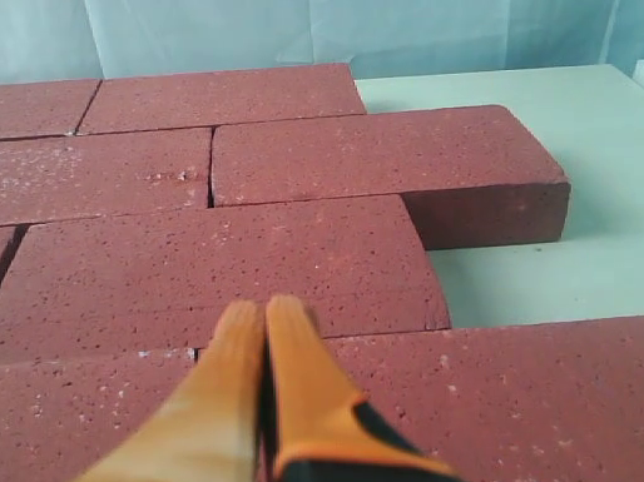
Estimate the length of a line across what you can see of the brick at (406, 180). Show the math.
True span ≈ 23.0 cm
Endpoints: (214, 193), (561, 170)
Span in the image = √((561 − 214)² + (193 − 170)²) = 348 px
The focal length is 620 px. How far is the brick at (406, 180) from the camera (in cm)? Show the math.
Distance = focal length × true span ÷ span in the image = 620 × 23.0 ÷ 348 = 41.0 cm
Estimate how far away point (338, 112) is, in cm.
50.2
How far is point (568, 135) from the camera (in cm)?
55.4
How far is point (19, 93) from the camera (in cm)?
57.6
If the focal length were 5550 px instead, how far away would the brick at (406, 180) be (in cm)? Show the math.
Distance = focal length × true span ÷ span in the image = 5550 × 23.0 ÷ 348 = 366.8 cm
